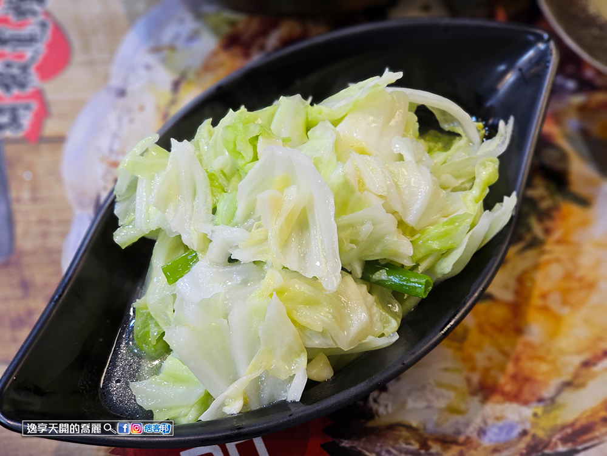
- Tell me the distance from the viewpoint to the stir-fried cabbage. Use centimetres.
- 22.5 cm
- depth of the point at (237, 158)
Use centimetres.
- 23.7 cm
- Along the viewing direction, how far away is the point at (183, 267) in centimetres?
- 23.6 cm
